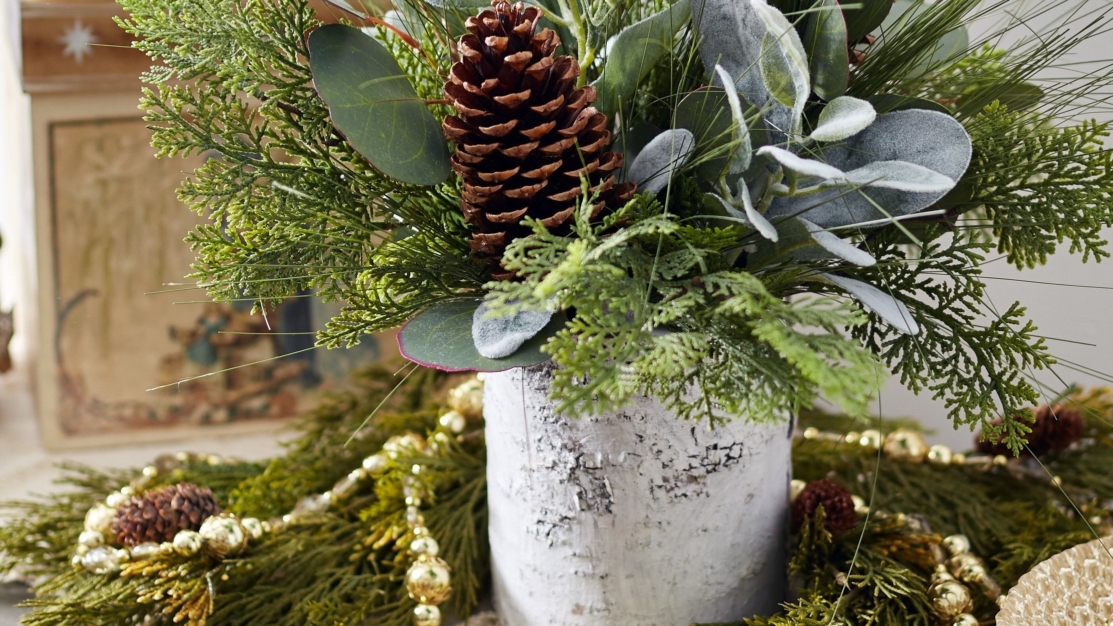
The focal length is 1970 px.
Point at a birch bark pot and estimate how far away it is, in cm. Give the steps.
Location: (628, 522)
Edges: (489, 509), (787, 535)
Apparent size = sqrt((787 - 489)^2 + (535 - 509)^2) = 299 px
True size ≈ 12.4 cm
Distance from the camera = focal length * true size / apparent size = 1970 * 12.4 / 299 = 81.7 cm
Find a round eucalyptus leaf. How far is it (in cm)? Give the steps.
Location: (376, 105)
Edges: (316, 28), (437, 183)
Apparent size = sqrt((437 - 316)^2 + (183 - 28)^2) = 197 px
True size ≈ 7.6 cm
Distance from the camera = focal length * true size / apparent size = 1970 * 7.6 / 197 = 76.0 cm
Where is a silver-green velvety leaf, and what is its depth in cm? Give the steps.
Location: (886, 147)
Edges: (779, 214), (963, 127)
Apparent size = sqrt((963 - 779)^2 + (214 - 127)^2) = 204 px
True size ≈ 7.9 cm
Distance from the camera = focal length * true size / apparent size = 1970 * 7.9 / 204 = 76.3 cm
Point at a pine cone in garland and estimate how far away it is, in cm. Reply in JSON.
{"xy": [524, 130], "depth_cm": 73.9}
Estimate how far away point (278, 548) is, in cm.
90.5
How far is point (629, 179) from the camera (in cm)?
78.5
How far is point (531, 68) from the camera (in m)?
0.73
